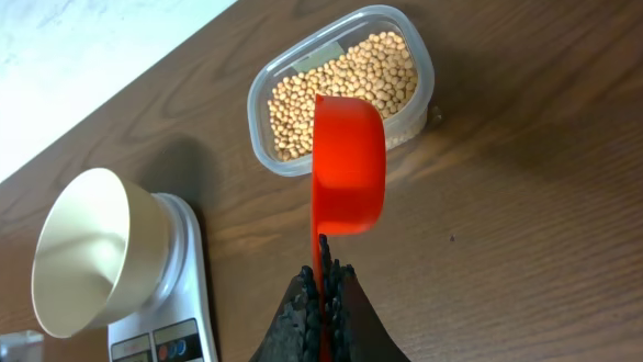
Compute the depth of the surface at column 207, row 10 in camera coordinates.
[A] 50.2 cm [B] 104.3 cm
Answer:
A
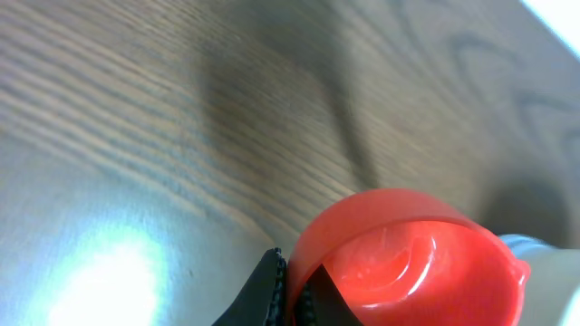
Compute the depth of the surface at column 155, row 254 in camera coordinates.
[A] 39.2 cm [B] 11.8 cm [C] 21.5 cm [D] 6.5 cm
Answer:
C
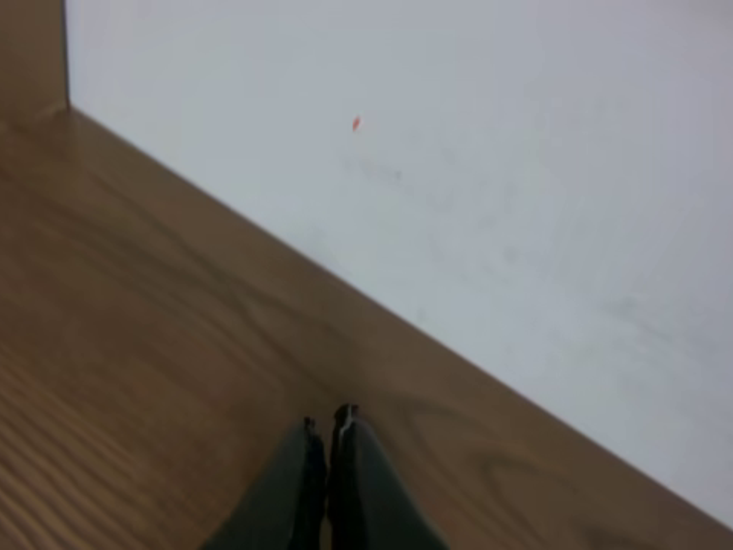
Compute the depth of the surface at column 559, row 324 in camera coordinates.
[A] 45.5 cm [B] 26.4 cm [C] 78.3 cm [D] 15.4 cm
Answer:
A
